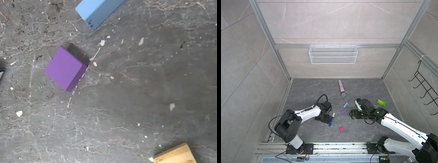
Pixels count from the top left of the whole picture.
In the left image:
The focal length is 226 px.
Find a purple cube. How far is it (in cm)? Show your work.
Position in the image: (66, 68)
Opposite edges: (52, 59), (78, 80)
Span in pixels = √((78 - 52)² + (80 - 59)²) = 33 px
True span ≈ 3.3 cm
Distance from the camera = focal length × true span / span in pixels = 226 × 3.3 / 33 = 22.6 cm
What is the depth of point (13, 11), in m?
0.252
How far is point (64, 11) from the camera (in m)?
0.233
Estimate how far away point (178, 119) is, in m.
0.197
